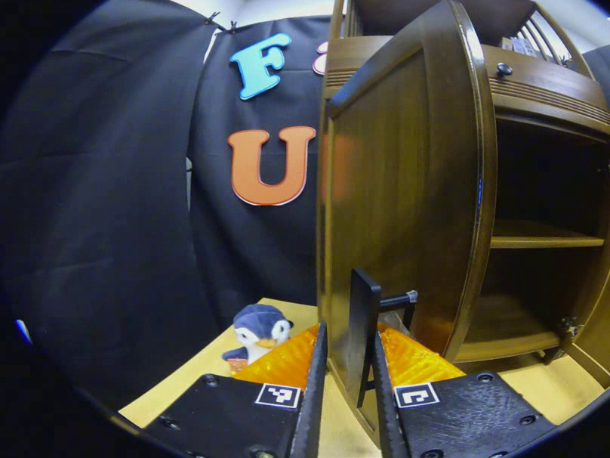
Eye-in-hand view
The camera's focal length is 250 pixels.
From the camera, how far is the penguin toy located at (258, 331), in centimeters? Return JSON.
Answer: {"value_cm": 34.7}
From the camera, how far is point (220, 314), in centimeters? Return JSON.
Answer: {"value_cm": 90.7}
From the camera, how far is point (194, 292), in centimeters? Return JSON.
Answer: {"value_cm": 77.0}
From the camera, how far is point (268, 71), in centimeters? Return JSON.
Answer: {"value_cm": 71.6}
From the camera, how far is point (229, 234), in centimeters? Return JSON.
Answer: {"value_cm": 83.5}
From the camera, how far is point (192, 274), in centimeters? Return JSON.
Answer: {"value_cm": 76.2}
